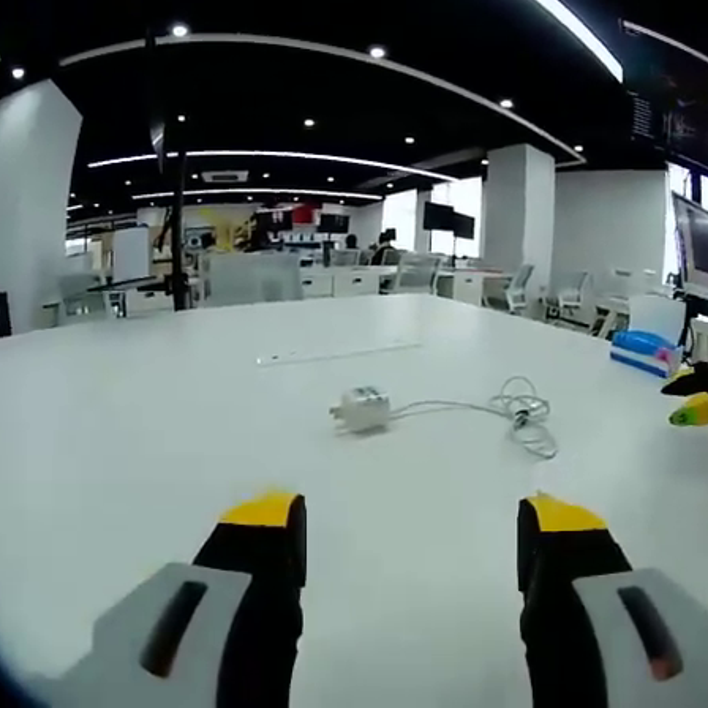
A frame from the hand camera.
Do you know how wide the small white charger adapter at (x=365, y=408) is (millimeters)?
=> ~56 millimeters
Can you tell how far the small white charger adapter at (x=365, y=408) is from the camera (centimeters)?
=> ~31.8 centimeters
